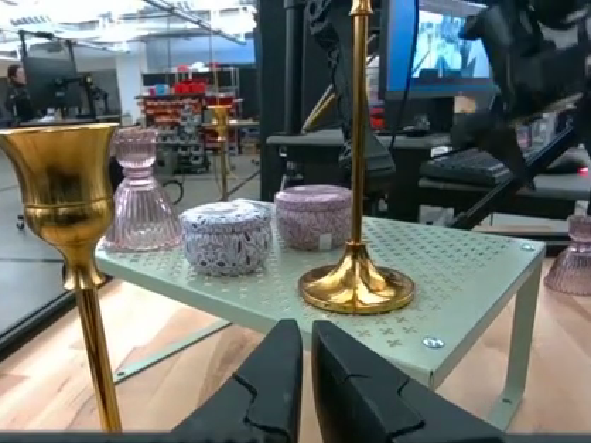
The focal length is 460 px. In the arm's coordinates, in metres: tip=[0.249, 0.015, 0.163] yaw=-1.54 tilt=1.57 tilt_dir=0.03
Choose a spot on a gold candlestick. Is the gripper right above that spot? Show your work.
Gold candlestick: at (69, 198)
Where the gripper would land: below the picture
Error right in the picture: about -0.063 m
Error up in the picture: about 0.029 m
Picture right, in the arm's axes = (cos(yaw), sin(yaw)) = (cos(-1.54), sin(-1.54)) = (0.031, -1.000)
Picture up, in the arm's axes = (-sin(yaw), cos(yaw)) = (1.000, 0.031)
Move = error right * picture right + error up * picture up = -0.063 * (0.031, -1.000) + 0.029 * (1.000, 0.031) = (0.027, 0.064) m
Target = tip + move = (0.249, 0.015) + (0.027, 0.064) = (0.276, 0.079) m
Length of the move = sqrt(0.027^2 + 0.064^2) = 0.069 m
Lined up (within 0.02 m)? 0.069 >= 0.02, so no
